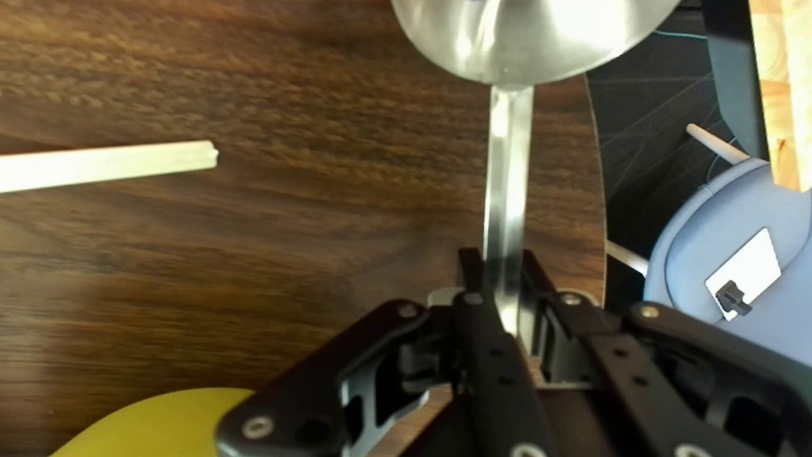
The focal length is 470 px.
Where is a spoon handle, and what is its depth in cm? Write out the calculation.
Position in the image: (511, 99)
Edges: (485, 208), (524, 210)
Size in the image = √((524 − 485)² + (210 − 208)²) = 39 px
Actual size ≈ 1.2 cm
Distance = focal length × actual size ÷ size in the image = 470 × 1.2 ÷ 39 = 14.5 cm
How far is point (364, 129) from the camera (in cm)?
16.7
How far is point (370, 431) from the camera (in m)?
0.106
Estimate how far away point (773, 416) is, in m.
0.094
